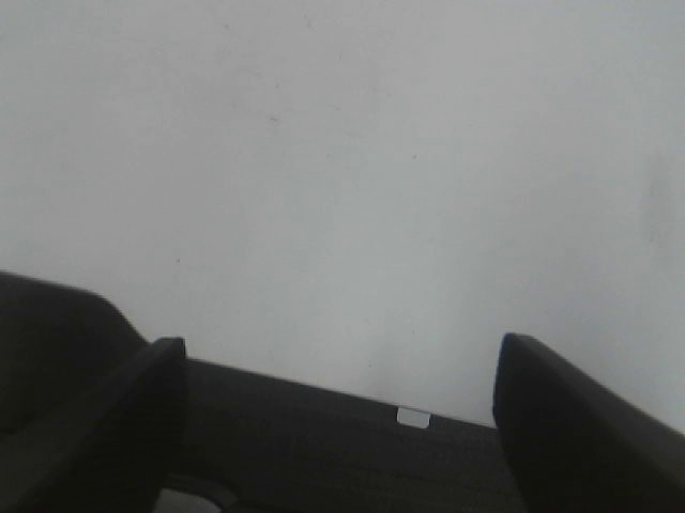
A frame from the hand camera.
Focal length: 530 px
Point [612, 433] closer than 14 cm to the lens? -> Yes
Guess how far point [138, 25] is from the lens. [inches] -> Roughly 15.2 in.
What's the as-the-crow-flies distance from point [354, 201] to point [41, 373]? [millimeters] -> approx 210 mm
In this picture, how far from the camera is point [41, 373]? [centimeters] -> Estimated at 30.9 cm.
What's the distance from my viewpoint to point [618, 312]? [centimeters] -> About 32.8 cm.
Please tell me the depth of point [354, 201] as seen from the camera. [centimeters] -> Roughly 34.6 cm.
